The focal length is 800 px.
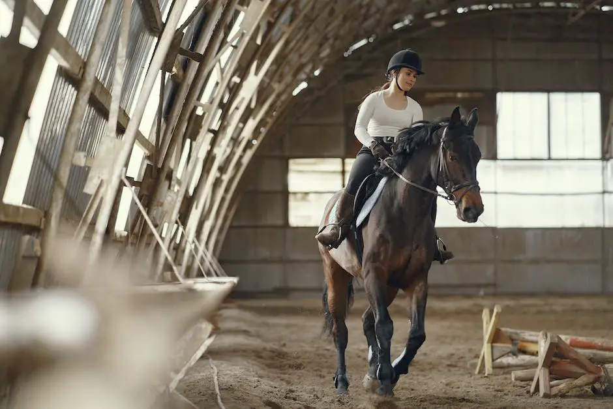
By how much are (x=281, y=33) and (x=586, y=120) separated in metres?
11.4

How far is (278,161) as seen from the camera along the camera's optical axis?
21766 mm

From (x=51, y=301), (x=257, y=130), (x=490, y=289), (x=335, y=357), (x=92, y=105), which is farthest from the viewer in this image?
(x=490, y=289)

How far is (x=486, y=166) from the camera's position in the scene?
21.8m

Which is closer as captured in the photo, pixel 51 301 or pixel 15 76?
pixel 51 301

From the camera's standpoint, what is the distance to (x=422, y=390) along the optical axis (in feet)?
23.0

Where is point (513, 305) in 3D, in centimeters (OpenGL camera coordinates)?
(495, -242, -1914)

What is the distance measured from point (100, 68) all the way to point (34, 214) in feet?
5.71

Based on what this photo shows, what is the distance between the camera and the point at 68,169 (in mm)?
5223

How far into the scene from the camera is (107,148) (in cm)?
567

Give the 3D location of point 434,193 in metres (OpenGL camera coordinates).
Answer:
(0.95, 0.08, -5.92)

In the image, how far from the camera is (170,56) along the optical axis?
7738 millimetres

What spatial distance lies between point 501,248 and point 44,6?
1859 cm

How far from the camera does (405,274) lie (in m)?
5.99

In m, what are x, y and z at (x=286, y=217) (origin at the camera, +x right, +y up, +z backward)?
(-0.54, -0.35, -21.64)

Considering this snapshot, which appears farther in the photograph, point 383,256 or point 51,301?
point 383,256

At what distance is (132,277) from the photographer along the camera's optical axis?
9000mm

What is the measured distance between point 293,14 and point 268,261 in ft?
30.7

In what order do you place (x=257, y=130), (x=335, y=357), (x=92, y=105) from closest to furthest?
1. (x=92, y=105)
2. (x=335, y=357)
3. (x=257, y=130)

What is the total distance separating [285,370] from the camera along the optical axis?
28.3 ft

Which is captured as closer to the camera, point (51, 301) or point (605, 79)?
point (51, 301)

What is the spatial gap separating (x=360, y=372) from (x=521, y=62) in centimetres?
1581

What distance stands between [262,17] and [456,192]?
6.02m
